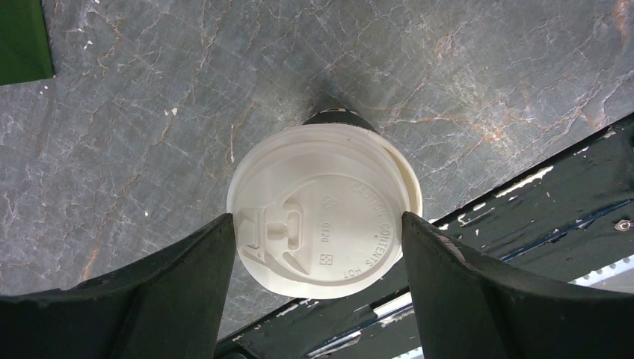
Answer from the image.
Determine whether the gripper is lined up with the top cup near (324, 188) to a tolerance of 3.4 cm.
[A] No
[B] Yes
B
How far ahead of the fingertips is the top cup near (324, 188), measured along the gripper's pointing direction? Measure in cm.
0.7 cm
